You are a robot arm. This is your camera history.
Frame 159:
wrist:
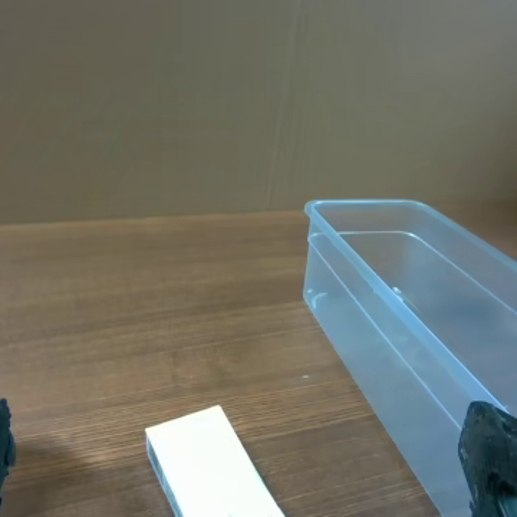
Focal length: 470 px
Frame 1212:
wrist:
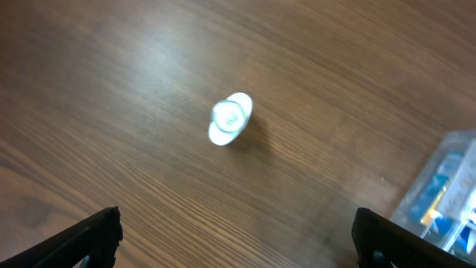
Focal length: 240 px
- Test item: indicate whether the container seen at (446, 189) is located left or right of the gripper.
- Right.
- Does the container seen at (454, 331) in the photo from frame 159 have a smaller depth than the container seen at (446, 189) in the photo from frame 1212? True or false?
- False.
